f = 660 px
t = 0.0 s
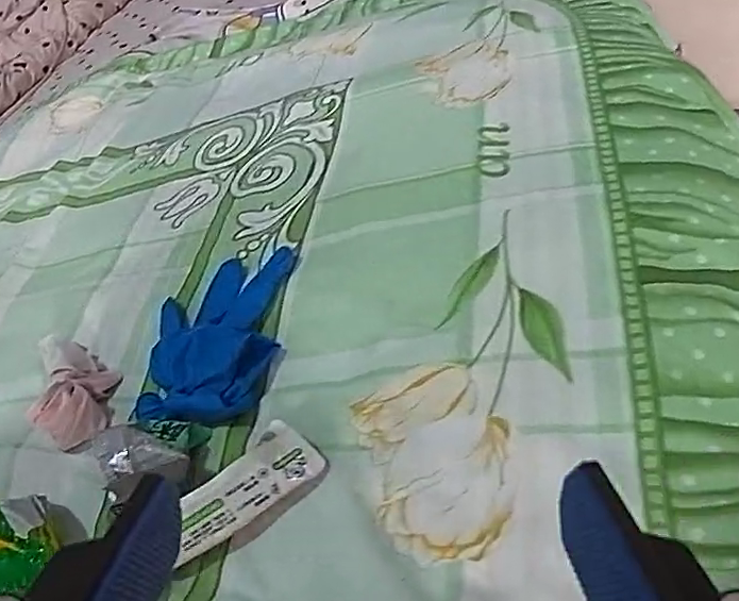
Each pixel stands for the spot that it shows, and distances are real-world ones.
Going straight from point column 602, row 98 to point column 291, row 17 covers 0.646 m.
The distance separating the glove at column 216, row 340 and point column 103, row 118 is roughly 0.523 m.
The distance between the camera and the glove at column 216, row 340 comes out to 0.397 m.
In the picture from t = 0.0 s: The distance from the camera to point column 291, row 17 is 0.946 m.
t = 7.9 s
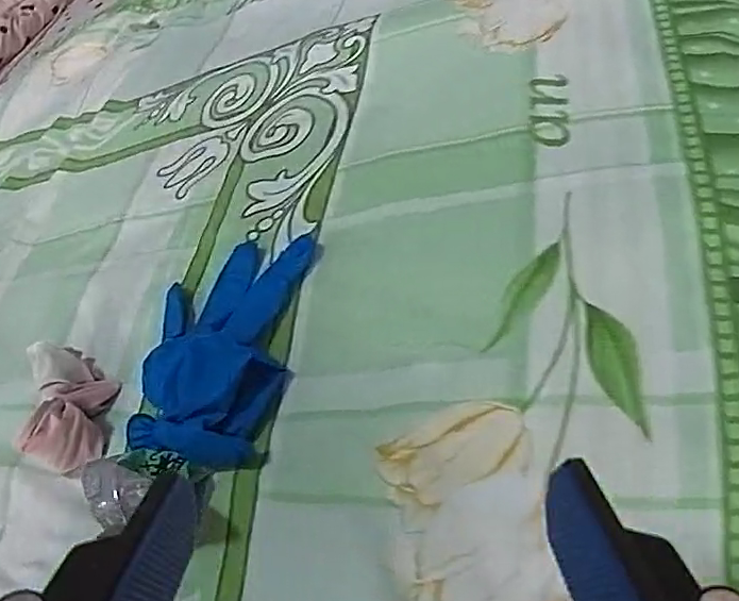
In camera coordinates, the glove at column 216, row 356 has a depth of 0.337 m.
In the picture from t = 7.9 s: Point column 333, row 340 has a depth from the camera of 0.336 m.
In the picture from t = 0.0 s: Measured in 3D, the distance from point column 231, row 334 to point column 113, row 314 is 0.150 m.
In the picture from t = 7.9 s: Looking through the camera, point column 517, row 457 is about 0.252 m away.
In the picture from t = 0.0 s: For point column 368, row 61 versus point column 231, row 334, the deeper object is point column 368, row 61.
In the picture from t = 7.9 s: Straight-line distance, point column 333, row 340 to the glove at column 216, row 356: 0.062 m.
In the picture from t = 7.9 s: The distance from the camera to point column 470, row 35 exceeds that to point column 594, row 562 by 0.337 m.
